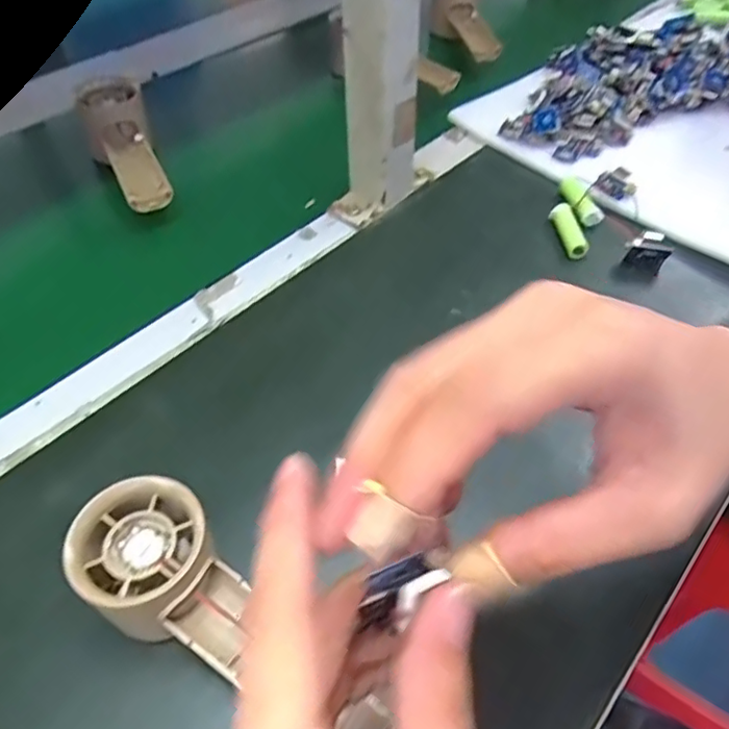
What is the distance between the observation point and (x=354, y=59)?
418 mm

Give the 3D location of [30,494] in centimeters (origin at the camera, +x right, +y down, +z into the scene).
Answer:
(-18.4, 7.1, 33.4)

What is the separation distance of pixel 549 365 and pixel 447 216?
1.183 ft

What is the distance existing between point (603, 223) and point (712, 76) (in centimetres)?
23.3

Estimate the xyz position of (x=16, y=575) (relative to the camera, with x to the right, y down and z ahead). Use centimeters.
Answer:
(-17.7, 10.7, 30.8)

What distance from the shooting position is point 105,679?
0.29 m

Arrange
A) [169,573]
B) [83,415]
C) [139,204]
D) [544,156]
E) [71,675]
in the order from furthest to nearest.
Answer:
1. [544,156]
2. [139,204]
3. [83,415]
4. [71,675]
5. [169,573]

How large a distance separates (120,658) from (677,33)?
0.67 meters

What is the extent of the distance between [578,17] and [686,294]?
649mm

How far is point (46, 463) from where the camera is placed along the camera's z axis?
13.58 inches

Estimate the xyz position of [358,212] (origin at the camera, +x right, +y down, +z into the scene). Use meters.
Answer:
(-0.005, -0.122, 0.488)

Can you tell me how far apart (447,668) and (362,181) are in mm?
403

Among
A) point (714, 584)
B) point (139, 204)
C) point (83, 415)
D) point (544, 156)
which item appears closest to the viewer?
point (83, 415)

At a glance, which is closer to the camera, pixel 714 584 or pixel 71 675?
pixel 71 675

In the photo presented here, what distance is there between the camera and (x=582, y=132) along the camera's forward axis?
53.6cm

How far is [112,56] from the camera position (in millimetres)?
666

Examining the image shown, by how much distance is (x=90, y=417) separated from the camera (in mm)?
361

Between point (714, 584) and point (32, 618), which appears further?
point (714, 584)

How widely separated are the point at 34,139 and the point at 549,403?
3.391 feet

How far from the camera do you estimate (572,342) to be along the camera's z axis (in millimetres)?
146

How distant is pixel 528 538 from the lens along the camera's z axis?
0.16 m

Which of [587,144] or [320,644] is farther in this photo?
[587,144]

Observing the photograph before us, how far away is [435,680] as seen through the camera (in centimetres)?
14.5
